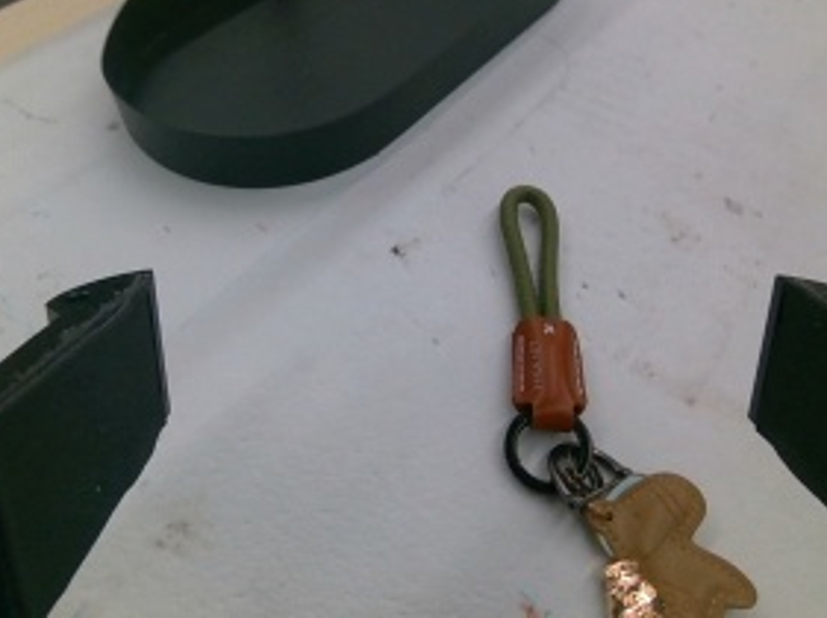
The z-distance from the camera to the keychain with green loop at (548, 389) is 20.6 centimeters.
